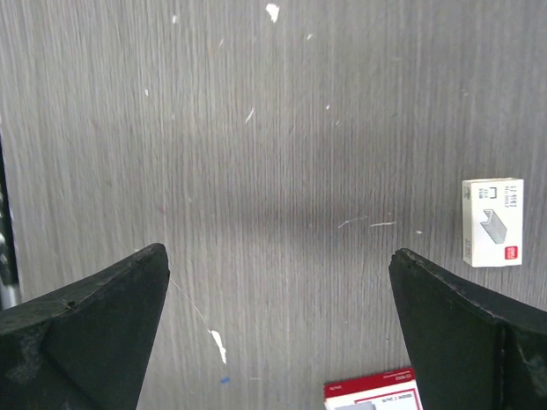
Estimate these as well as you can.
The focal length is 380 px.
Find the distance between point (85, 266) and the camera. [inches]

11.1 inches

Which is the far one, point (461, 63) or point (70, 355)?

Point (461, 63)

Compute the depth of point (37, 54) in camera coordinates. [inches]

10.1 inches

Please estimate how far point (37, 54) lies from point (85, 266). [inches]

5.8 inches

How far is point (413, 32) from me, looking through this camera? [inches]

9.1 inches

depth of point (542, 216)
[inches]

9.5 inches

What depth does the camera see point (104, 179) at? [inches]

10.5 inches

